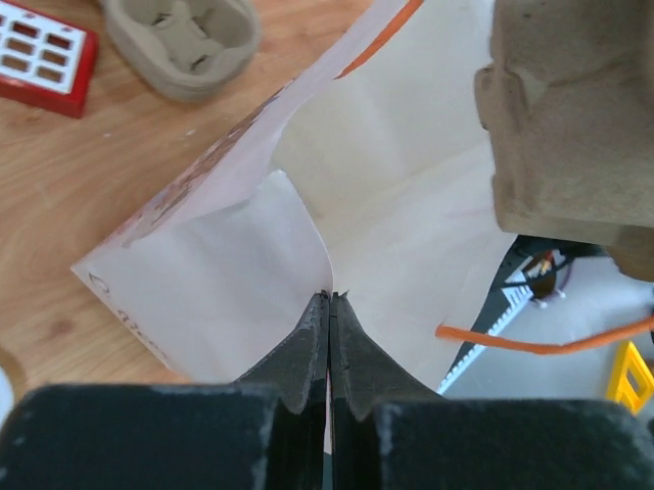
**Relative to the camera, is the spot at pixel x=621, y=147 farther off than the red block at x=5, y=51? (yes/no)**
No

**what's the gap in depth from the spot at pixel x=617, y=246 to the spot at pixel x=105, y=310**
In this image, the spot at pixel x=105, y=310 is behind the spot at pixel x=617, y=246 by roughly 22 centimeters.

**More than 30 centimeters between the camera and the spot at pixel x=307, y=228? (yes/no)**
No

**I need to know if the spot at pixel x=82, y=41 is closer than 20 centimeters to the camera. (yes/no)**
No

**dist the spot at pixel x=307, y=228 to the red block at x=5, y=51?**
The estimated distance from the red block at x=5, y=51 to the spot at pixel x=307, y=228 is 32 centimeters.

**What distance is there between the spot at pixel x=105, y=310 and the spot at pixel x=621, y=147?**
Going straight from the spot at pixel x=105, y=310 to the spot at pixel x=621, y=147 covers 36 centimeters.

